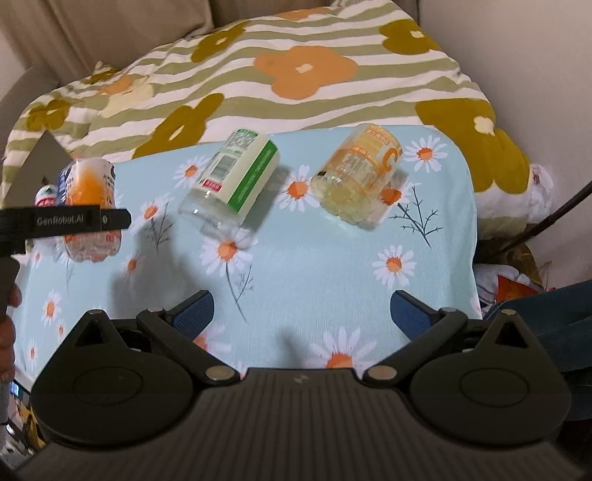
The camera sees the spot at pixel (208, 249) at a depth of 27.2 cm.
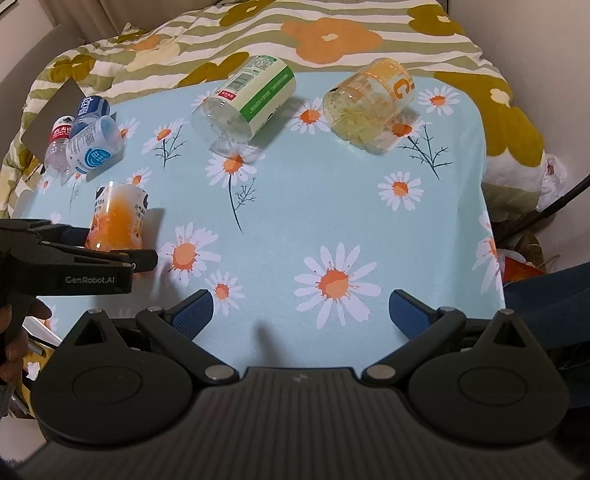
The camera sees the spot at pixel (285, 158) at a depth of 25.5 cm.
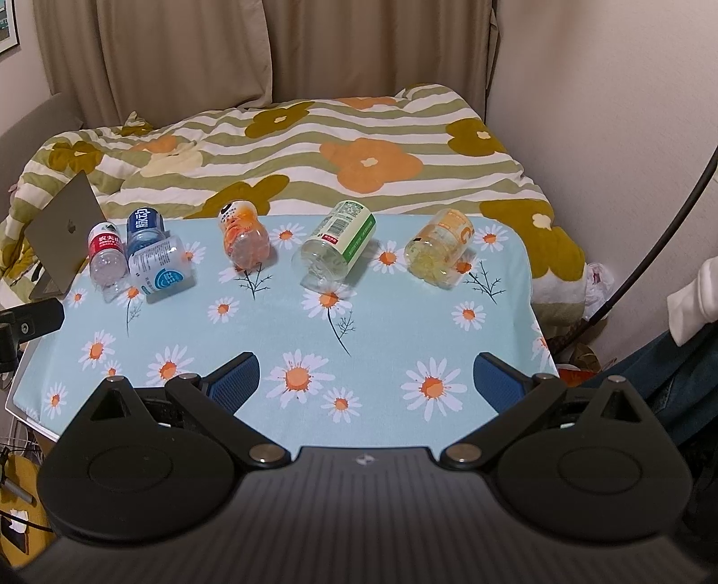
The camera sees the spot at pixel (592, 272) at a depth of 72.0 cm.
